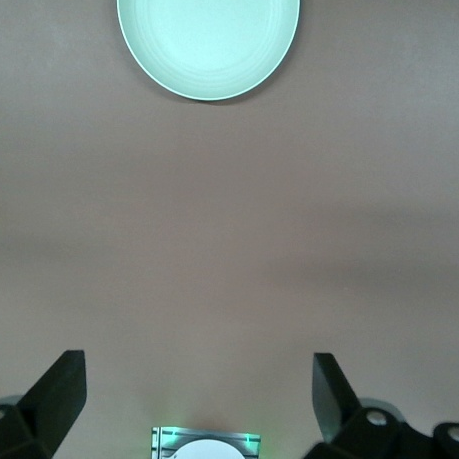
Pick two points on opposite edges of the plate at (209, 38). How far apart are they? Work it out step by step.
Physical span: about 21.4 cm
Edge pixels: (125, 40), (292, 40)
Span in the image = 292 - 125 = 167 px
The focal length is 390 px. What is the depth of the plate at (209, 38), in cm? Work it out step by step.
Distance = focal length * physical span / span in the image = 390 * 21.4 / 167 = 50.0 cm
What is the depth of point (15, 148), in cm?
55.4
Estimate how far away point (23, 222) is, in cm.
58.4
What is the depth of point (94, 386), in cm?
66.2
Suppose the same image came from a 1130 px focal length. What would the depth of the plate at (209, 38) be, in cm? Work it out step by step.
Distance = focal length * physical span / span in the image = 1130 * 21.4 / 167 = 144.8 cm
